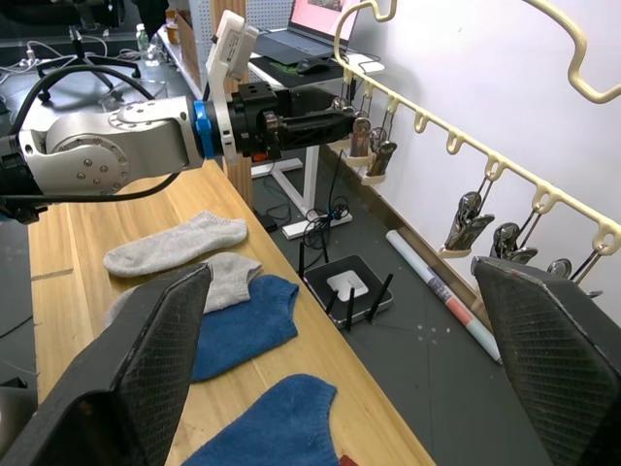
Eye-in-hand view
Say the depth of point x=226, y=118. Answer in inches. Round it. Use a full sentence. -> Seen from the camera, point x=226, y=118 lies at a depth of 12 inches.
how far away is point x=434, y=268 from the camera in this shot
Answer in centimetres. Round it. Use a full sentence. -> The distance between the lens and point x=434, y=268 is 132 centimetres.
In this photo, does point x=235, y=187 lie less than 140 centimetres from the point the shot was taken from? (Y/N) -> Y.
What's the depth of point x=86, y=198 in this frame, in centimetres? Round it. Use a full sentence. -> The range from the camera to point x=86, y=198 is 30 centimetres.
